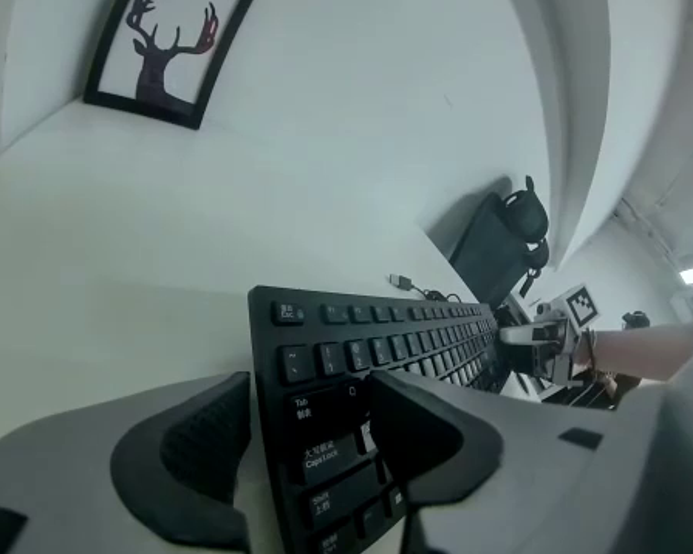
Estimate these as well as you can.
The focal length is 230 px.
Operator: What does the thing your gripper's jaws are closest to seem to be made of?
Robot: It seems to be made of black plastic.
Operator: Tell me how far it is between the spot at pixel (506, 240) and the spot at pixel (341, 104). Use a full sentence.
Robot: The spot at pixel (341, 104) lies at a distance from the spot at pixel (506, 240) of about 85.0 cm.
Operator: Which is the closer of the two, the spot at pixel (201, 328) or the spot at pixel (195, 434)? Use a full sentence.
Robot: Between the spot at pixel (201, 328) and the spot at pixel (195, 434), the one more in the foreground is the spot at pixel (195, 434).
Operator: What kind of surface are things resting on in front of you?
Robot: A plain white tabletop
Operator: whether the spot at pixel (333, 157) is farther from the viewer than the spot at pixel (217, 189)
Robot: Yes
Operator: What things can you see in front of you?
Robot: I can see a black keyboard with a USB cable, a framed deer picture, a dark bag-like object, and a person's arm holding a device with a black-and-white marker.
Operator: Between the spot at pixel (313, 67) and the spot at pixel (506, 240), which is at greater depth? Use a full sentence.
Robot: For the spot at pixel (313, 67) versus the spot at pixel (506, 240), the deeper object is the spot at pixel (506, 240).
